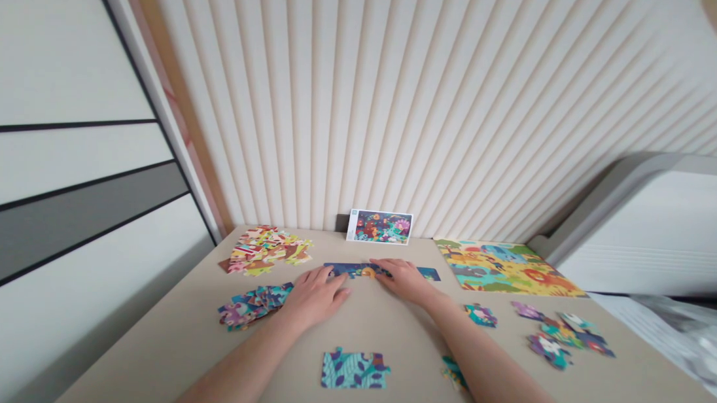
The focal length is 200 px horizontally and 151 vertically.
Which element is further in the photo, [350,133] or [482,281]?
[350,133]

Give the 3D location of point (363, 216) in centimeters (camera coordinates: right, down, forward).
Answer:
(1.4, 5.6, 55.7)

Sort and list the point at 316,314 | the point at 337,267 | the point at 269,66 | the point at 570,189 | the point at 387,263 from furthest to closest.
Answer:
the point at 269,66 → the point at 570,189 → the point at 337,267 → the point at 387,263 → the point at 316,314

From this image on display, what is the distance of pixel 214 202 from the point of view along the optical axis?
53.6 centimetres

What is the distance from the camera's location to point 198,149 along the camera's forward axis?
0.452m

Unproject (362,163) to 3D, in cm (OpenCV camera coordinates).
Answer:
(2.5, -28.5, 118.4)

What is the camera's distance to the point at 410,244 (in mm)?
590

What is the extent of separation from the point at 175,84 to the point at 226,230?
463mm

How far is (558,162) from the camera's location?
48.7 cm

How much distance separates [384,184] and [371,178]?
0.095 meters

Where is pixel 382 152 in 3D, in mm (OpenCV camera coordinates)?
(132, -358, 1142)

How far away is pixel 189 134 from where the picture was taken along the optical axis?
16.98 inches

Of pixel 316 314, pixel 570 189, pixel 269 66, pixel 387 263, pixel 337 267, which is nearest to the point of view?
pixel 316 314

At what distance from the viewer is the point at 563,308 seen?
425mm

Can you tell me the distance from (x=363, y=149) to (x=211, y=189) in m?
0.810

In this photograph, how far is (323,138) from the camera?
1.106 metres

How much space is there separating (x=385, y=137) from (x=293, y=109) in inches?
19.18

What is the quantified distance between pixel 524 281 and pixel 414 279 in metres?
0.325

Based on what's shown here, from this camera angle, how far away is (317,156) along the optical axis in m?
1.158

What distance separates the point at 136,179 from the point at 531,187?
2.798 ft

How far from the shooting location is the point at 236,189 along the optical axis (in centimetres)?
124.4

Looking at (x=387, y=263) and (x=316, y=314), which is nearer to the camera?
(x=316, y=314)

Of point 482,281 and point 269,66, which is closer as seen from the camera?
point 482,281
